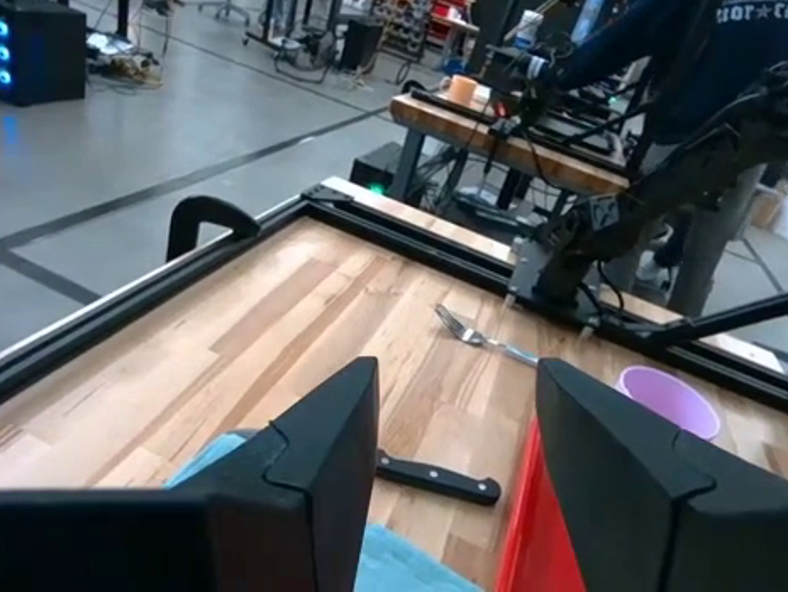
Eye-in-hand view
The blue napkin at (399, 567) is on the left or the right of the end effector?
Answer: left
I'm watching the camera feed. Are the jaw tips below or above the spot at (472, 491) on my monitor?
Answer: above
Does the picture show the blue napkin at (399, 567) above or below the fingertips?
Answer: below
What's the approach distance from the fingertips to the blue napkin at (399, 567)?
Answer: 0.18 meters
